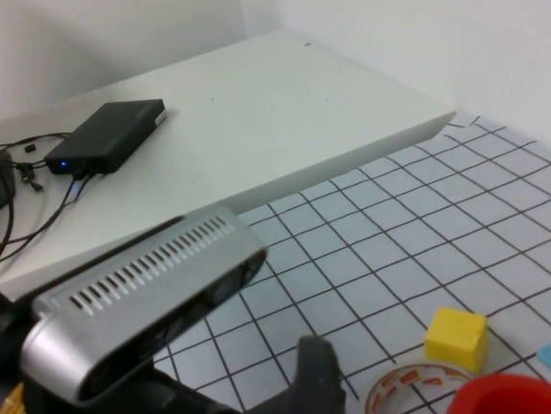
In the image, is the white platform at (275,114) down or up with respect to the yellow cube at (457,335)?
up
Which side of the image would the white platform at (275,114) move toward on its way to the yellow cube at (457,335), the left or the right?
right
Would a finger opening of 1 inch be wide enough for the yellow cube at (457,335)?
no
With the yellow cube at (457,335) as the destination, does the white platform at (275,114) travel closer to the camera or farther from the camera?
closer
